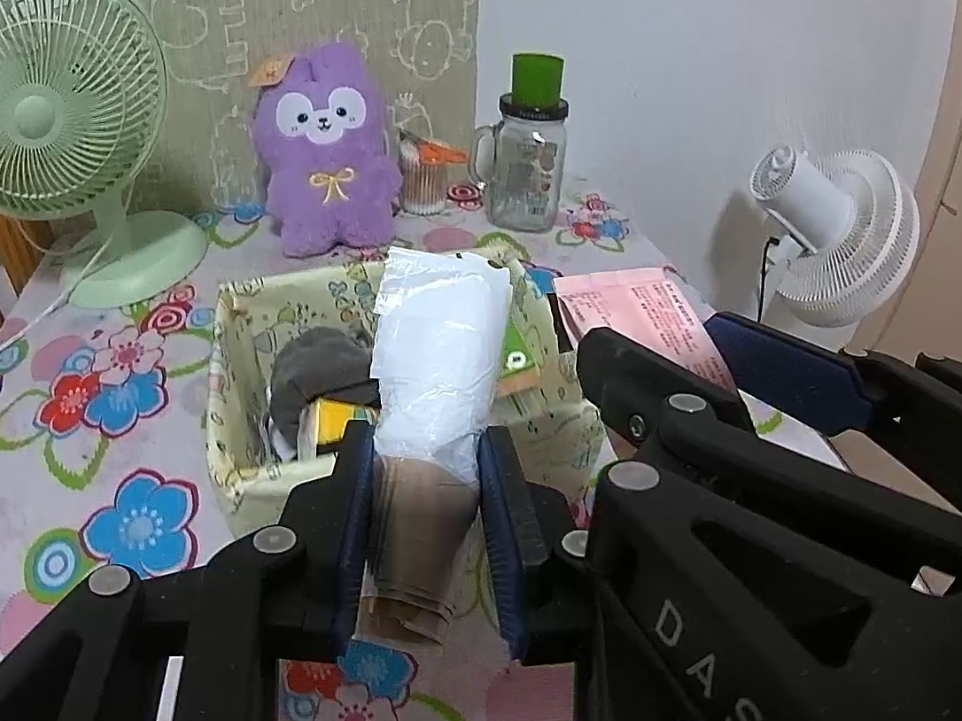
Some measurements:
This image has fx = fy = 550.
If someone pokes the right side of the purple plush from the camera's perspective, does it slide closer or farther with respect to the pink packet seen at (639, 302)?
farther
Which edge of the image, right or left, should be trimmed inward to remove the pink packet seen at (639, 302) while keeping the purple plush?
right
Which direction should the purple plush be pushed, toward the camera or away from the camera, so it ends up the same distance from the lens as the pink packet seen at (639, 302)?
toward the camera
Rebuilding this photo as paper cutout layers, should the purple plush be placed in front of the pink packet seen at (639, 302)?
no
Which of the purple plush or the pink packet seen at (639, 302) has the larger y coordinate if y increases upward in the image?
the purple plush
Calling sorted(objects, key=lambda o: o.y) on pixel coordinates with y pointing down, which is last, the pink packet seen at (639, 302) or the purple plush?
the pink packet
